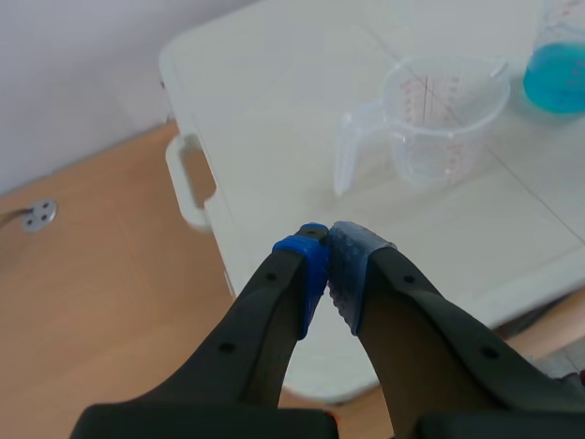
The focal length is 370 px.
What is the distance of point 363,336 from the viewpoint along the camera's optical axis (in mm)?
107

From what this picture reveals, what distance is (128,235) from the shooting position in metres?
0.66

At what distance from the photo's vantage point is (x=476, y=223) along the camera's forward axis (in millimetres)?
313

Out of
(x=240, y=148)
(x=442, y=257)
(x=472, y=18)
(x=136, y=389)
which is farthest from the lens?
(x=136, y=389)

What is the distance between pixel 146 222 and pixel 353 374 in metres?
0.52

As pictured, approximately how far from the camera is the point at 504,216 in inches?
12.27

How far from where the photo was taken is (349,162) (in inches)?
12.61

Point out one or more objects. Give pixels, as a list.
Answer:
- empty beaker [433,127]

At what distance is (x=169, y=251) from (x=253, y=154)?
0.31 metres

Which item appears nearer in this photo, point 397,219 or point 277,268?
point 277,268

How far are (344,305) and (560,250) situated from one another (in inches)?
10.29

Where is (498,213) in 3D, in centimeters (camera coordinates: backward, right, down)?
(-31.4, 17.7, -0.5)

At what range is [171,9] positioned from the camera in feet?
2.13

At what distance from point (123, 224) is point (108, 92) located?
10.30 inches

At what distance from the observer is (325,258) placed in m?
0.12

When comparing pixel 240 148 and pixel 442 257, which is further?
pixel 240 148

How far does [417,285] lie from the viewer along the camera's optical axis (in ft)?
0.28

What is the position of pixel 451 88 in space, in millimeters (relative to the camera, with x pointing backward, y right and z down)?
(-321, 139, -114)
